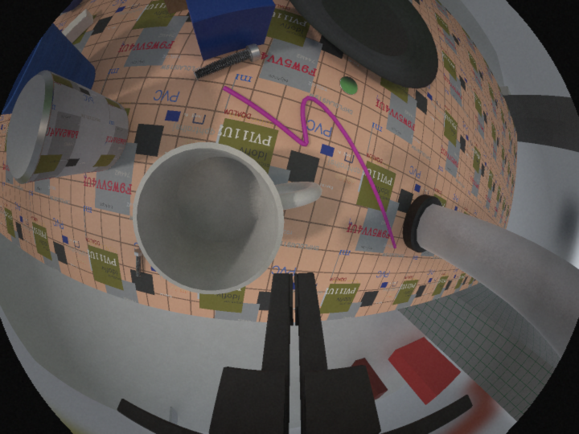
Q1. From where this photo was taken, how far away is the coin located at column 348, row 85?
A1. Around 6.6 inches.

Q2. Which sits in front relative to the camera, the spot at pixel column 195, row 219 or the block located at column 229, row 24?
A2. The block located at column 229, row 24.

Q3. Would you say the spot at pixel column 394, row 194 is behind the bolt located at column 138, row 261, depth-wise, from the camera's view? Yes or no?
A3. Yes.

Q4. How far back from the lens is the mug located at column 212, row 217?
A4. Around 6.6 inches.

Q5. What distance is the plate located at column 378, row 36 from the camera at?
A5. Around 6.1 inches.

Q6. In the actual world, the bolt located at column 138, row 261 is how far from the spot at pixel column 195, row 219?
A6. Around 3.4 inches.

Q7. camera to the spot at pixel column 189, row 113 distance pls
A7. Around 5.6 inches.

